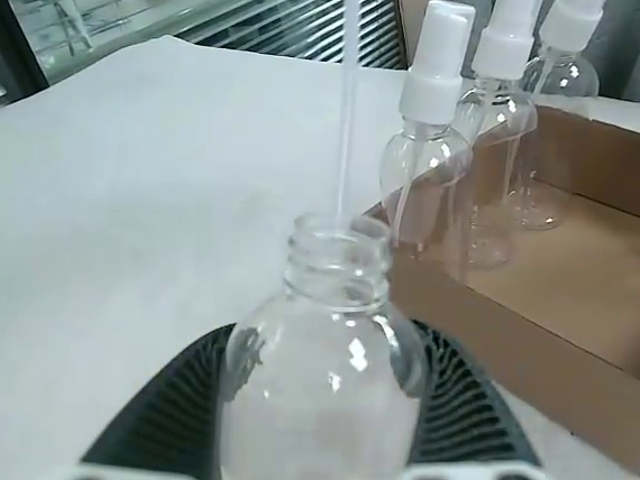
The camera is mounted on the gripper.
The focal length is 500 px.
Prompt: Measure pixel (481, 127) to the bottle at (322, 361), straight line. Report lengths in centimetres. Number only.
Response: 19.8

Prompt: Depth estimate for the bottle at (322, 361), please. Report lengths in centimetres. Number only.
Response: 10.3

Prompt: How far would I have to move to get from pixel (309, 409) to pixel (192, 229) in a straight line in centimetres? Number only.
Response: 29.3

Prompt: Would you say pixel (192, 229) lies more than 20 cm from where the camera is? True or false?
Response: true

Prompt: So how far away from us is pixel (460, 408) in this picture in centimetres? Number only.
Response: 9.2

